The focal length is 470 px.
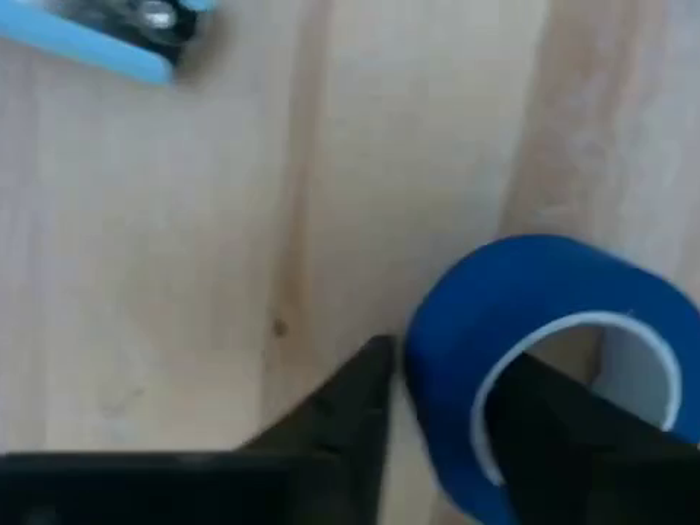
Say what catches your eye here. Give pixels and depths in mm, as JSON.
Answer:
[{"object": "blue tape roll", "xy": [557, 350], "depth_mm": 99}]

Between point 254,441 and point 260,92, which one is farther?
point 260,92

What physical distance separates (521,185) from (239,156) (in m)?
0.06

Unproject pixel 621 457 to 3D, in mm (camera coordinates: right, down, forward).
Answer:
(32, 23, 53)

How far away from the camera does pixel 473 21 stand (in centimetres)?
8.8

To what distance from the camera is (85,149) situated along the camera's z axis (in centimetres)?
9.1

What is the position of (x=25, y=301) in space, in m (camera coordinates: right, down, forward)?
(-0.064, 0.008, 0.098)

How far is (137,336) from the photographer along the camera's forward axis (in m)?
0.10

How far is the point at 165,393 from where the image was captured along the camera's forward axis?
0.342 feet

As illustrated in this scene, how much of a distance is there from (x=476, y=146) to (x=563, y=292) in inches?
1.34

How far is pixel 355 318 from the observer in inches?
4.01

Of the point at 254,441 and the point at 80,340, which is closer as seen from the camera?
the point at 254,441

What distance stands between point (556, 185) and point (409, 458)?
71mm

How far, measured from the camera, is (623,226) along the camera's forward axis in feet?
0.33

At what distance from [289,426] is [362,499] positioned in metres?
0.01

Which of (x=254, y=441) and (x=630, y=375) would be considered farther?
(x=630, y=375)

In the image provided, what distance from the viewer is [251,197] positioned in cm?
9.4

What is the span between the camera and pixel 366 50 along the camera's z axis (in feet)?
0.29
